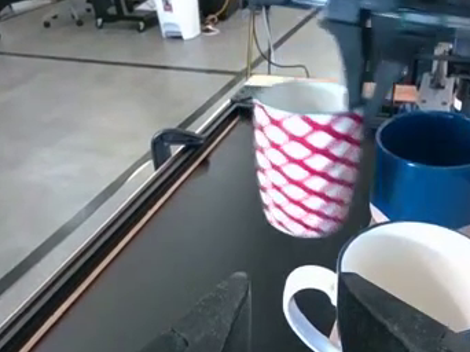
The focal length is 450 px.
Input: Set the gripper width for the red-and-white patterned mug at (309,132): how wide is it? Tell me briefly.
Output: Maybe 77 millimetres.
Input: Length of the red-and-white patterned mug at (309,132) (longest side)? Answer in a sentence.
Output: I make the red-and-white patterned mug at (309,132) about 122 millimetres.
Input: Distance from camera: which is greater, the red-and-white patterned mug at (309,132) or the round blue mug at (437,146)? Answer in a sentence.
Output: The round blue mug is farther.
